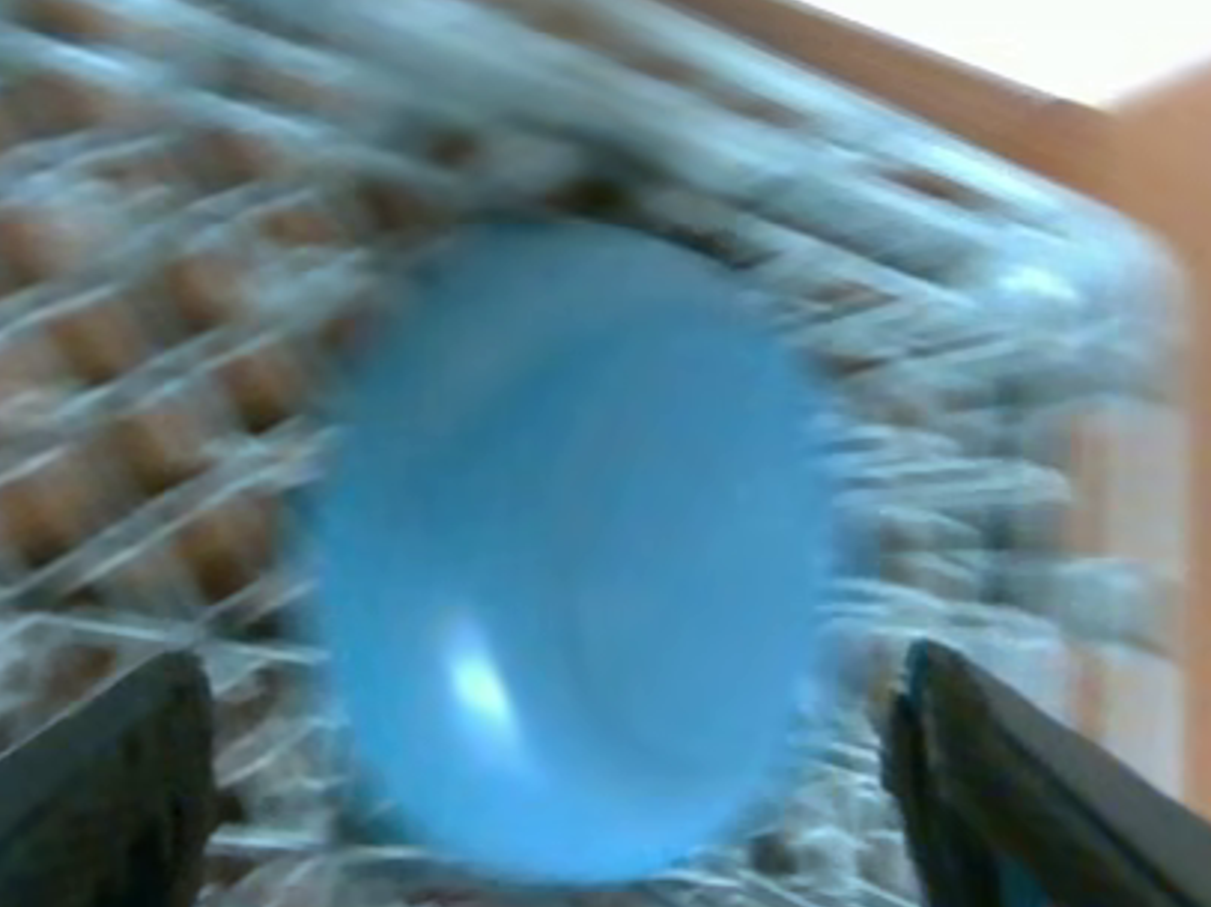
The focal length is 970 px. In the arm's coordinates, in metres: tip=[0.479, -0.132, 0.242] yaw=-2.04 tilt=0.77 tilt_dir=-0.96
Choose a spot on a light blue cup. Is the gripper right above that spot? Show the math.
Light blue cup: at (577, 544)
Going straight down, the gripper lands at: (225, 640)
Error right in the image ≈ 0.075 m
Error up in the image ≈ 0.028 m
Image right, in the arm's axes = (cos(yaw), sin(yaw)) = (cos(-2.04), sin(-2.04)) = (-0.452, -0.892)
Image up, in the arm's axes = (-sin(yaw), cos(yaw)) = (0.892, -0.452)
Move = error right × image right + error up × image up = 0.075 × (-0.452, -0.892) + 0.028 × (0.892, -0.452) = (-0.009, -0.080) m
New position = tip + move = (0.479, -0.132) + (-0.009, -0.080) = (0.470, -0.212) m
Length of the move = √((-0.009)² + (-0.080)²) = 0.081 m
Lined up (within 0.02 m)? 0.081 ≥ 0.02, so no
